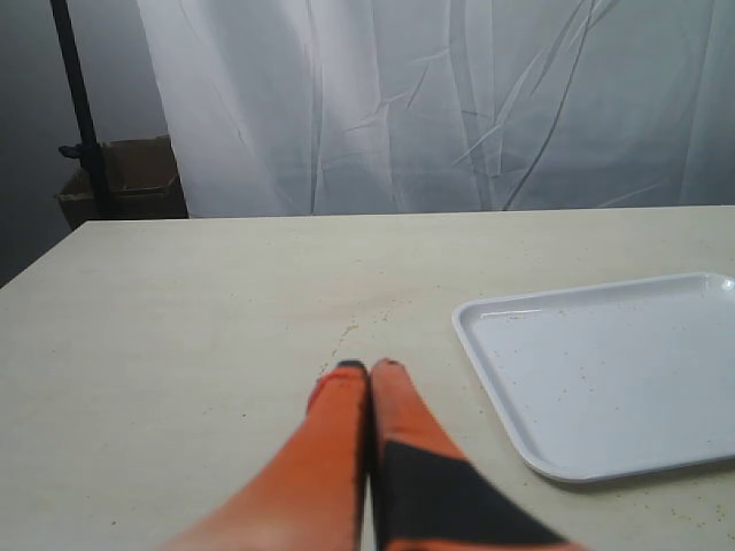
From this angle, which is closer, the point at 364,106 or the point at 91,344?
the point at 91,344

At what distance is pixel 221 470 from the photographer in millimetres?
373

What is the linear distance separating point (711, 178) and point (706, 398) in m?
0.516

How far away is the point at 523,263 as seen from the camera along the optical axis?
0.591 meters

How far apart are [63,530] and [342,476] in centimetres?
35.1

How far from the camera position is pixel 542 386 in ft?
1.379

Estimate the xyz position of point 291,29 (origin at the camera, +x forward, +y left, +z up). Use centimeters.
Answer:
(75.7, 9.9, 29.4)

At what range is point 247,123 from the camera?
2.666ft

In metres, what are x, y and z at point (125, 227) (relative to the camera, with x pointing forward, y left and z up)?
(0.742, 0.313, 0.029)

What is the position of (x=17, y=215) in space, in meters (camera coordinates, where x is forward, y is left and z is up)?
(1.162, 0.707, 0.071)

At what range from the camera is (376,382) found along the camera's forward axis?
0.106 metres

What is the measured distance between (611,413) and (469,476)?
360mm

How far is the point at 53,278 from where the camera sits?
63.0 cm

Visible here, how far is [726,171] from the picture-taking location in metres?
0.793

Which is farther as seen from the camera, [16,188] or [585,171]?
[16,188]

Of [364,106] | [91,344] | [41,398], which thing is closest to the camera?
[41,398]

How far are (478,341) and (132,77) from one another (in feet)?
2.925

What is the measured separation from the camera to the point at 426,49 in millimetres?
755

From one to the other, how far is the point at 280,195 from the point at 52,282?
13.47 inches

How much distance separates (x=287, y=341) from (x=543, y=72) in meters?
0.512

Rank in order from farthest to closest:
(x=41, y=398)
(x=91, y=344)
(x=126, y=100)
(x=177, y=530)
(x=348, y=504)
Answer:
(x=126, y=100), (x=91, y=344), (x=41, y=398), (x=177, y=530), (x=348, y=504)

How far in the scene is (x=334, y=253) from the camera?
0.641 m

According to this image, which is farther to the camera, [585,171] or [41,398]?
[585,171]
